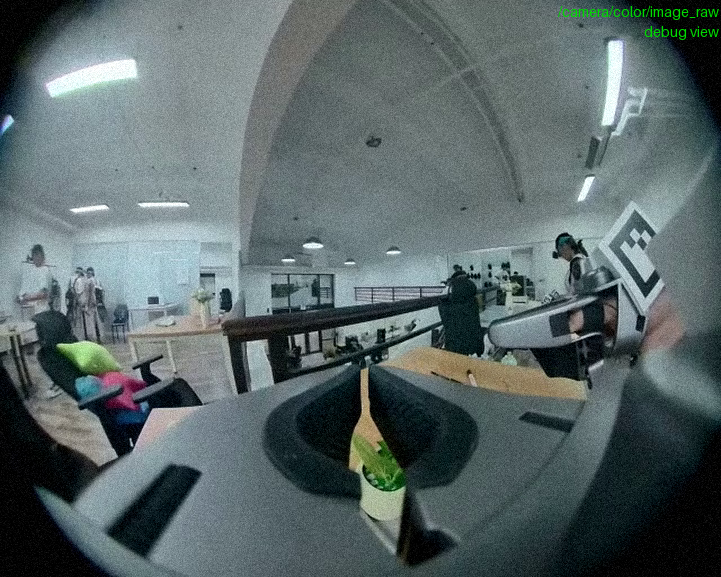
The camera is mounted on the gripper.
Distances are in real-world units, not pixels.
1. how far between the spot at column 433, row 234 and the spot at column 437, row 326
about 552 centimetres
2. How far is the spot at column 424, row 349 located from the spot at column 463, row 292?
about 57 centimetres
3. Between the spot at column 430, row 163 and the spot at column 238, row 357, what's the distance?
about 415 centimetres
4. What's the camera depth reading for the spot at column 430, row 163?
about 297 centimetres
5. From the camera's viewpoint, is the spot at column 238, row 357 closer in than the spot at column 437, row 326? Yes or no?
yes
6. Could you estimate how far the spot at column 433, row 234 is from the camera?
about 596 centimetres
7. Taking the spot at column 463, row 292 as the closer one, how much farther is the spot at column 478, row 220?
about 361 centimetres
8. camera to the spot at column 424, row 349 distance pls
about 88 centimetres
